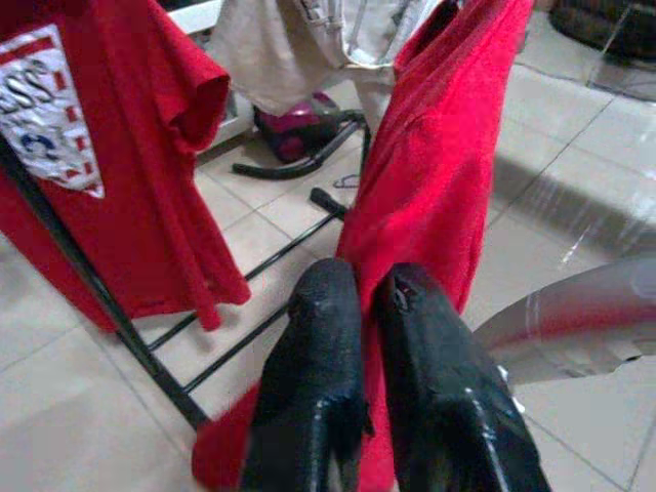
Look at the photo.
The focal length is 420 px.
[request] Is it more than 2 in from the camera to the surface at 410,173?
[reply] yes
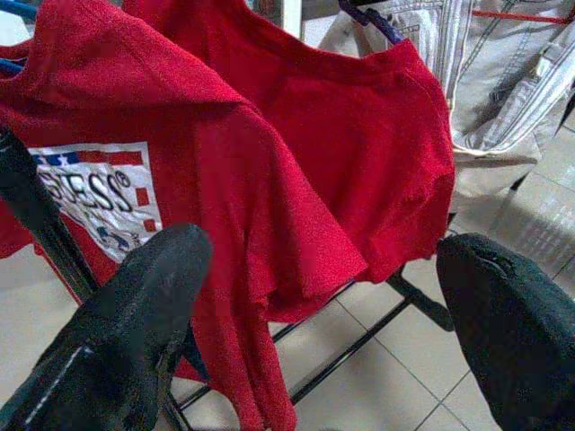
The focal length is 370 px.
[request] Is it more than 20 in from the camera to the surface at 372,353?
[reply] yes
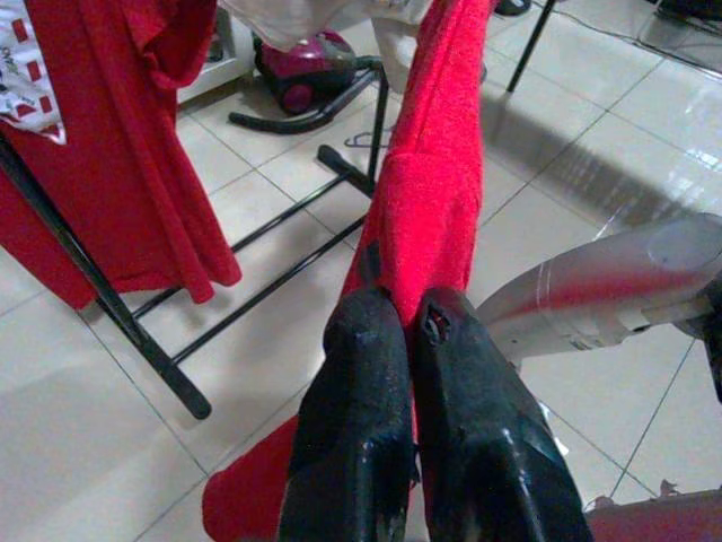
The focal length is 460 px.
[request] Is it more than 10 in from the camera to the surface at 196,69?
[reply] yes
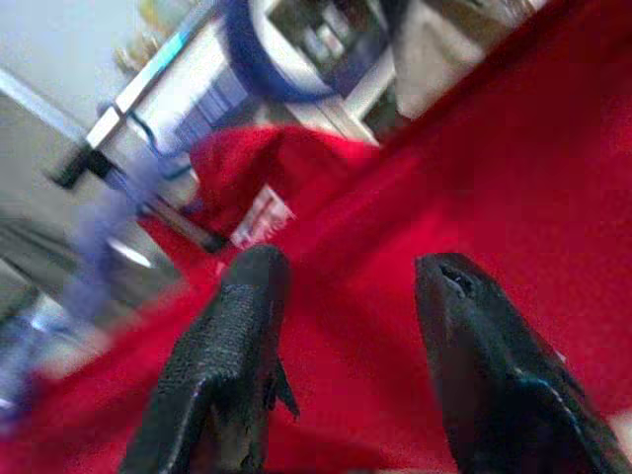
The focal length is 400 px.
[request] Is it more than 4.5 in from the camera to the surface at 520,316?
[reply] no
